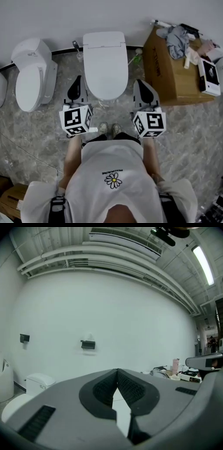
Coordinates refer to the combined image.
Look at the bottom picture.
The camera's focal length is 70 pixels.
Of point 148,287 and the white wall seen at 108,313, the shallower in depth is the white wall seen at 108,313.
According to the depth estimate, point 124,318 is 99 cm from the camera.
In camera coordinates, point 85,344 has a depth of 84 cm.
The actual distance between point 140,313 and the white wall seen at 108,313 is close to 57 cm.
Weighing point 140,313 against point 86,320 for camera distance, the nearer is point 86,320.
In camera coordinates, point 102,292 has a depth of 98 cm.
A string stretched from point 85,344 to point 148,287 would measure 191 cm.
